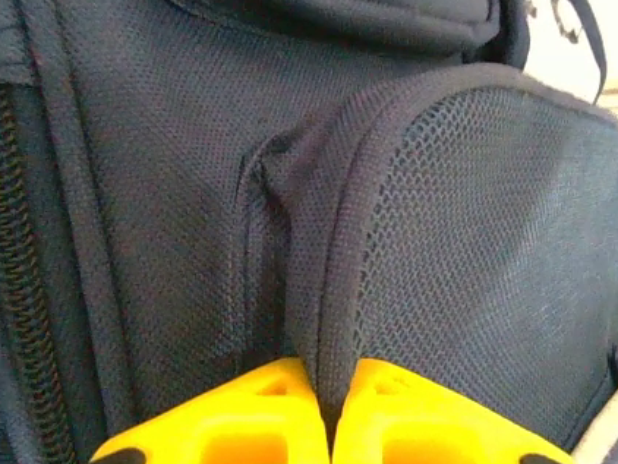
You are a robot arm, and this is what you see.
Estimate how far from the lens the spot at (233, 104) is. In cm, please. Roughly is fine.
11

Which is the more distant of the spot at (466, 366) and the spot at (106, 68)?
spot at (466, 366)

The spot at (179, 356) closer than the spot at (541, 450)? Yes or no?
no

